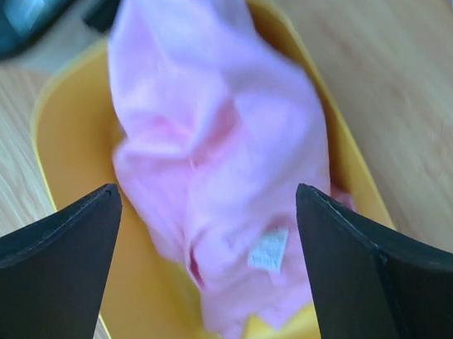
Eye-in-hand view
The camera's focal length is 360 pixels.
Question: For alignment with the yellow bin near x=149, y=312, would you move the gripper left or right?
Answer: left

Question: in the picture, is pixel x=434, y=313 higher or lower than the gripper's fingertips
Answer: lower

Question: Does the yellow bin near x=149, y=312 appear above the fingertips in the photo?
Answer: no

